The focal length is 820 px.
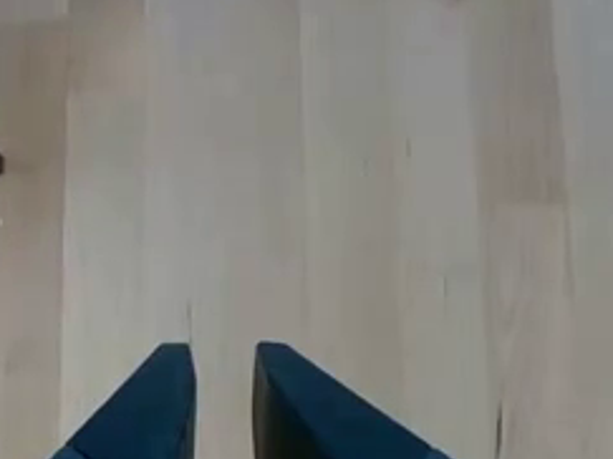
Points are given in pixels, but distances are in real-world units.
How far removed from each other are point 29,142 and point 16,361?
0.432 feet

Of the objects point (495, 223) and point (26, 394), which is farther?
point (495, 223)

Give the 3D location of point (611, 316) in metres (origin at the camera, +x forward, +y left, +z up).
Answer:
(0.476, -0.159, -0.047)

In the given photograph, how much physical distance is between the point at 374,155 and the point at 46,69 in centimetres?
20.3

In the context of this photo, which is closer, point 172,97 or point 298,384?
point 298,384

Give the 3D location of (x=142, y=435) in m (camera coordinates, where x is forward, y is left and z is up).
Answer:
(0.075, 0.015, -0.019)

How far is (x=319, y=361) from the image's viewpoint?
46.2 cm

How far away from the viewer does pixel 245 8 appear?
0.495 m

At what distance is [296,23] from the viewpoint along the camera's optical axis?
49.5 centimetres

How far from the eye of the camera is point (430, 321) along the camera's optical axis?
46.9 centimetres

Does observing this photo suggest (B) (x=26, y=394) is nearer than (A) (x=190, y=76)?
Yes

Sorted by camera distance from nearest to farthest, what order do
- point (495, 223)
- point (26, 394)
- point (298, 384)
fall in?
point (298, 384)
point (26, 394)
point (495, 223)

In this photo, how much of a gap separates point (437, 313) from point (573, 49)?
0.560ft

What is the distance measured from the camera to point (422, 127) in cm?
48.8

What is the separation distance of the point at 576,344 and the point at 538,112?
130 millimetres

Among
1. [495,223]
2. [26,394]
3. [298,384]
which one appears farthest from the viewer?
[495,223]

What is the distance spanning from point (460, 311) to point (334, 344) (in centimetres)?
7.0

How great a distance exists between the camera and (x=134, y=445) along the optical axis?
0.072 m

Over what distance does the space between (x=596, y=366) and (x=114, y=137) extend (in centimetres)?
29.4

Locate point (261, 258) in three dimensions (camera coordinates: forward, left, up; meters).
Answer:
(0.470, 0.027, -0.017)

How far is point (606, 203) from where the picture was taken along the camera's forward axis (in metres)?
0.486

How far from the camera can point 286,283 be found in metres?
0.468

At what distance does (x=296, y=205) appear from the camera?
476 mm
